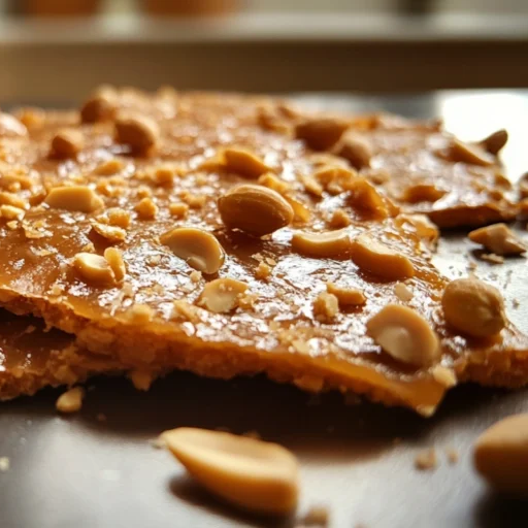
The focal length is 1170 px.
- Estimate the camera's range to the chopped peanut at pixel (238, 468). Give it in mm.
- That's 125 millimetres.
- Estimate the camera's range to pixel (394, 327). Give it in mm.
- That's 138 millimetres.
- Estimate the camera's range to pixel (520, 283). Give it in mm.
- That's 161 millimetres.
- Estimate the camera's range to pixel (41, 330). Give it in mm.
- That's 149 millimetres.
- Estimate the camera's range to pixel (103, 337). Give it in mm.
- That's 142 millimetres.
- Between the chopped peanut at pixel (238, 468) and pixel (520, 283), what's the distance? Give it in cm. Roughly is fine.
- About 6 centimetres apart.
